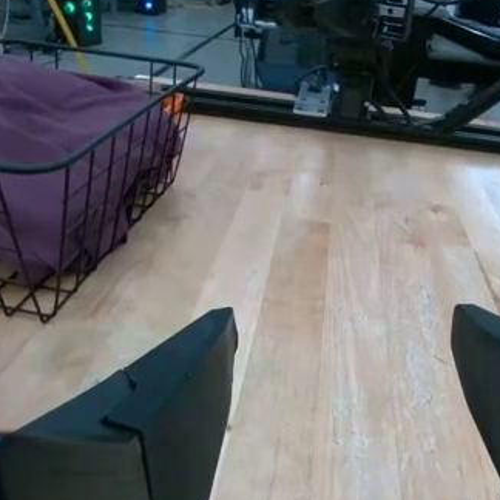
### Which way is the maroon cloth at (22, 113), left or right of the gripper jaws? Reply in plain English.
The maroon cloth is positioned to the gripper's left.

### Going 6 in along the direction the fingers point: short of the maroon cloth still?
Yes

